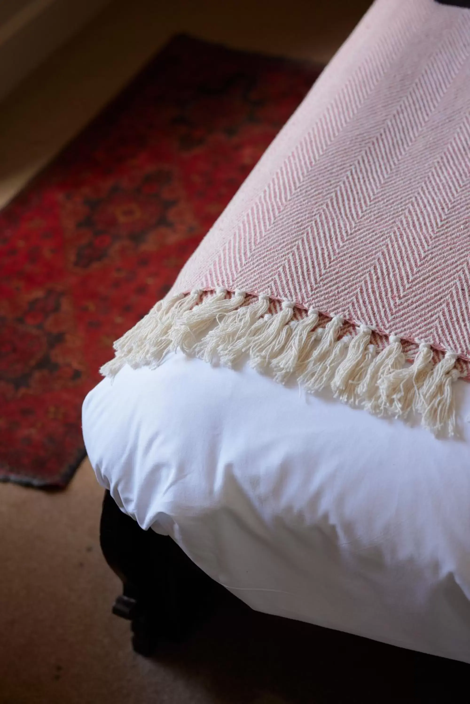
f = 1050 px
Question: Before the grasp: does the carved wooden bed leg @ (152, 580) fit within a 0.2ft grip aperture? (yes/no)
Answer: No.

Question: which of the carved wooden bed leg @ (152, 580) and the woven throw fringe @ (295, 353) does the camera see from farther away
Answer: The carved wooden bed leg, by depth.

